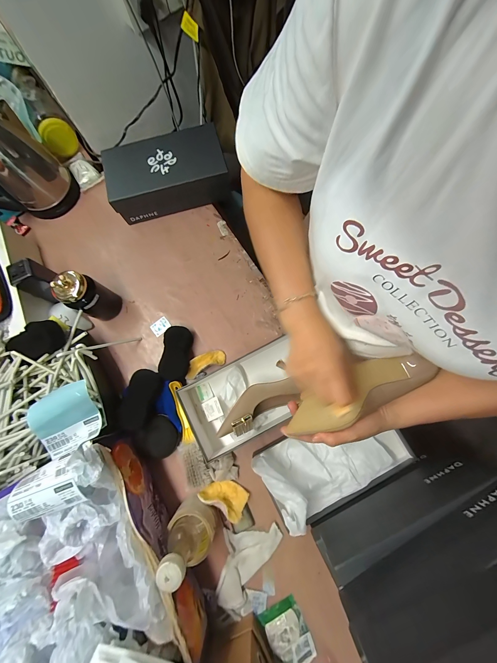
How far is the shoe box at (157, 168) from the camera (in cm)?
67.3
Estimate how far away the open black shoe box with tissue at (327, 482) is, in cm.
51.7
